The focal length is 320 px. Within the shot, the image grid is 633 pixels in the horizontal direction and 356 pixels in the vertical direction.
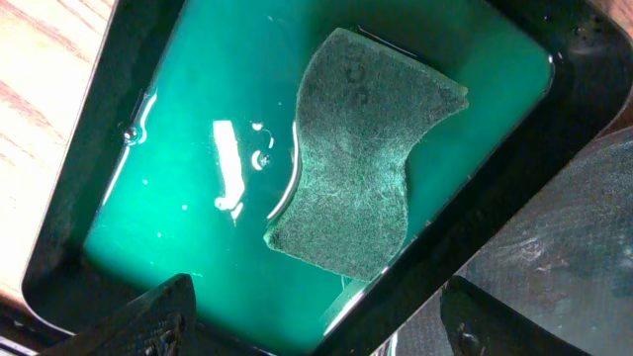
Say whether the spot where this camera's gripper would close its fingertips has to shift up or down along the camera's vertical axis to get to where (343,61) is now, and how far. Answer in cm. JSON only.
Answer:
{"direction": "up", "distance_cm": 8.7}

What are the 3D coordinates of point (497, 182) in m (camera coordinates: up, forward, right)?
(-0.002, 0.170, 0.095)

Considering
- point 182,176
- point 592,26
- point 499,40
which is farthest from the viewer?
point 182,176

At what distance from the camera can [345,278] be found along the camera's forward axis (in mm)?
216

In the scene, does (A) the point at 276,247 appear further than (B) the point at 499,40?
Yes

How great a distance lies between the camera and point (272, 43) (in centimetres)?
15.9

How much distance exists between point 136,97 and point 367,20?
12.5cm

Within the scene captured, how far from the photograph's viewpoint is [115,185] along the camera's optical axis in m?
0.192

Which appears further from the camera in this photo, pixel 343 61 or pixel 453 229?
pixel 453 229

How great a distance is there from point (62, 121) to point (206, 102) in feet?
0.274

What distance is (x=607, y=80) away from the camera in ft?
0.443

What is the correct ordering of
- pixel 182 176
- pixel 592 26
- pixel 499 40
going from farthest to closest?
pixel 182 176 → pixel 499 40 → pixel 592 26

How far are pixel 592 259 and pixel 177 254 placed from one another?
27.3 cm

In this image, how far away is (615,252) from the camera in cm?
20.5

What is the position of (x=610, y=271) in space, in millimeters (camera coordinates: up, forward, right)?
(-61, 211, 194)

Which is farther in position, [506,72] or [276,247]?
[276,247]

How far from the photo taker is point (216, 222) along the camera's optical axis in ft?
0.658

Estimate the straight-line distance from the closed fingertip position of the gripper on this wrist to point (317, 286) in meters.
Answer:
0.130

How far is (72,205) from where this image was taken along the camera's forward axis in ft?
0.562

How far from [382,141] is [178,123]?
0.111 meters

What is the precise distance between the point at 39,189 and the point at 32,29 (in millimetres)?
93

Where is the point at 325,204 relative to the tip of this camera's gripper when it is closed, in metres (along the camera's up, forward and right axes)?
(0.020, 0.084, 0.005)

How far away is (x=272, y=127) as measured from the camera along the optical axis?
0.578 feet

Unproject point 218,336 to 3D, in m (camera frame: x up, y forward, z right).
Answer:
(-0.118, 0.238, -0.075)

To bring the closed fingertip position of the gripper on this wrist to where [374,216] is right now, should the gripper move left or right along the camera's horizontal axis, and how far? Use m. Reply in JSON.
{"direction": "right", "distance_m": 0.032}

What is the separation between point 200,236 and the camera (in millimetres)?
205

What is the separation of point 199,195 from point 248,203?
30 mm
